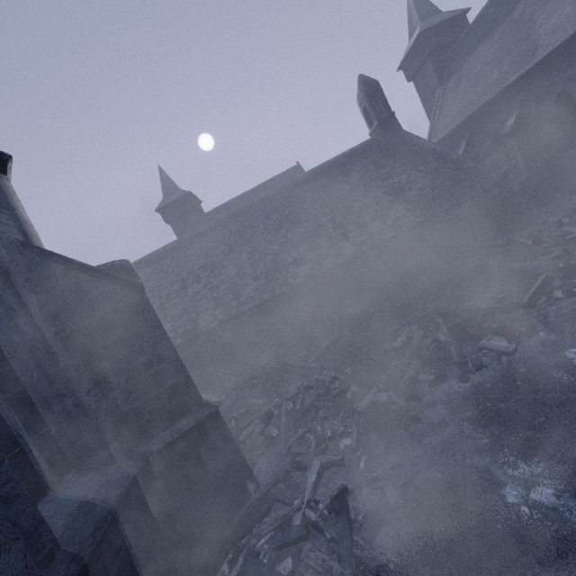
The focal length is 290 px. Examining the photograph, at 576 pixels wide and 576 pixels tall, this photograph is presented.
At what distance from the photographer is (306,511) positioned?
484cm

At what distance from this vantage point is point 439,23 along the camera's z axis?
22672 mm

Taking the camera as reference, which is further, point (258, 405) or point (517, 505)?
point (258, 405)

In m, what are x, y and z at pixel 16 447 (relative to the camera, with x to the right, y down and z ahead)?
(-3.24, 1.91, 3.44)

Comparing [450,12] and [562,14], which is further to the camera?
[450,12]

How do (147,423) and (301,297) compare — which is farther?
(301,297)

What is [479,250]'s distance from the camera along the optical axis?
14.3m

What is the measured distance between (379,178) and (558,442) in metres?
16.0

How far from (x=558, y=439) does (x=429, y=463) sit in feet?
5.89

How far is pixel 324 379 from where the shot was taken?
8438 mm

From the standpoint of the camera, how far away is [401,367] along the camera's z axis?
24.1 feet

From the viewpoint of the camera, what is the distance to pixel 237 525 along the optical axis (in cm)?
504

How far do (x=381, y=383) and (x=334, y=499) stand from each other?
3162mm

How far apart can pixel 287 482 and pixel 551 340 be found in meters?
6.24

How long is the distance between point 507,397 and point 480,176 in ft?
44.7

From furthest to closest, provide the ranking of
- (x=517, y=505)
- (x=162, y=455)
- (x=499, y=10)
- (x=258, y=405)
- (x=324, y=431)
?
(x=499, y=10) → (x=258, y=405) → (x=324, y=431) → (x=162, y=455) → (x=517, y=505)

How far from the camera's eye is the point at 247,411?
8945mm

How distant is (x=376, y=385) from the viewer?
733cm

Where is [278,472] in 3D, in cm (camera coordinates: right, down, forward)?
(-21, 403, 631)

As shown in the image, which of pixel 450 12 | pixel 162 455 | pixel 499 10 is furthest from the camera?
pixel 450 12

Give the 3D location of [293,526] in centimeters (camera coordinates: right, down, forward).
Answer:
(10, 389, 471)

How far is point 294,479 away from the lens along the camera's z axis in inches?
224

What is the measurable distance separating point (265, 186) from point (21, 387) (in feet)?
103
